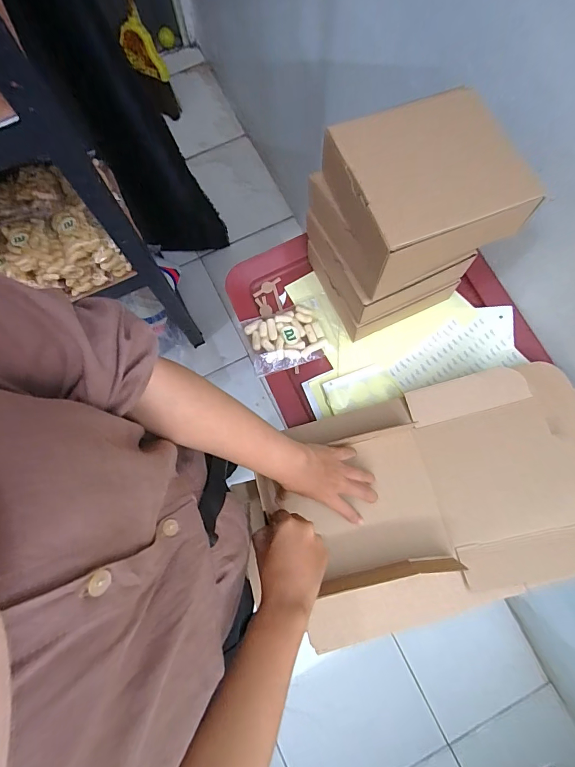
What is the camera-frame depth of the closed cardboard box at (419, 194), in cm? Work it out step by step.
Edges: (342, 215), (520, 154)
Physical size across the view ≈ 20.3 cm
Size in the image = √((520 − 342)² + (215 − 154)²) = 188 px
Focal length ≈ 380 px
Distance from the camera = focal length × physical size / size in the image = 380 × 20.3 / 188 = 41.0 cm
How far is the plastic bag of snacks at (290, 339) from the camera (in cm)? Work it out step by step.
Edges: (252, 352), (322, 327)
Physical size across the view ≈ 10.8 cm
Size in the image = √((322 − 252)² + (352 − 327)²) = 74 px
Distance from the camera = focal length × physical size / size in the image = 380 × 10.8 / 74 = 55.5 cm
